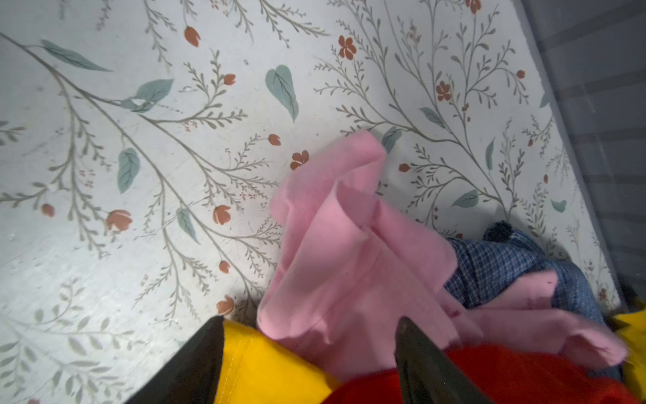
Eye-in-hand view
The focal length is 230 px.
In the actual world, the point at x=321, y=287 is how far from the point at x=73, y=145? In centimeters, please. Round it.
15 centimeters
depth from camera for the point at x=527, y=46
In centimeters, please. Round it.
23 centimeters
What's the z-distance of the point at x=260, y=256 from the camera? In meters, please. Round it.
0.15 meters
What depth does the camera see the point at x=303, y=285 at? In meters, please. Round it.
0.12 meters
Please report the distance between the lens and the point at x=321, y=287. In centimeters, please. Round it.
13 centimeters
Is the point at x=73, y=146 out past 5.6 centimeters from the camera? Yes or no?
yes
